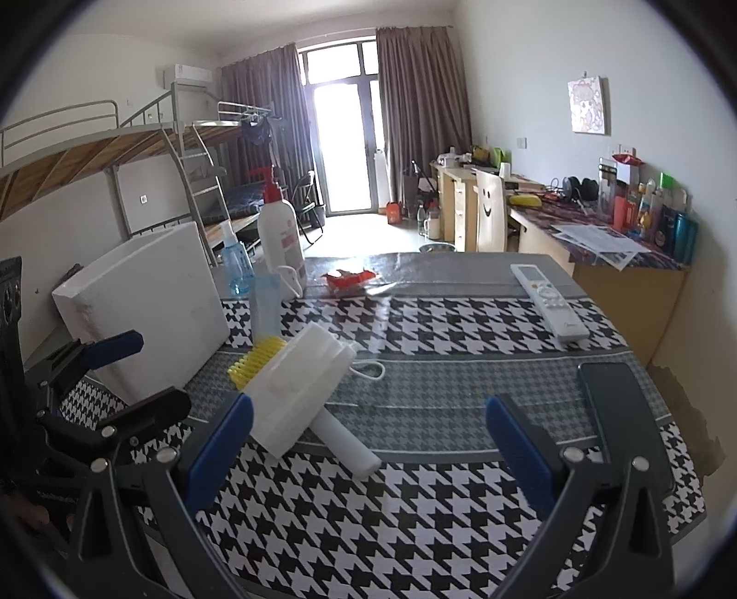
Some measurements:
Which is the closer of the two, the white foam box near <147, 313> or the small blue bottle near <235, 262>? white foam box
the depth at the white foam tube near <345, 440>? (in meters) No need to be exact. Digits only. 0.20
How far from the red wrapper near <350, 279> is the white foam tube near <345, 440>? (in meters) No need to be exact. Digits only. 0.25
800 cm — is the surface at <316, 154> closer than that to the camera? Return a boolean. True
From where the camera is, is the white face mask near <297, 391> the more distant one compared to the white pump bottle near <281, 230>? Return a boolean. False
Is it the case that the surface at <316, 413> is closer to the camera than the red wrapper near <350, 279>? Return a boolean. True
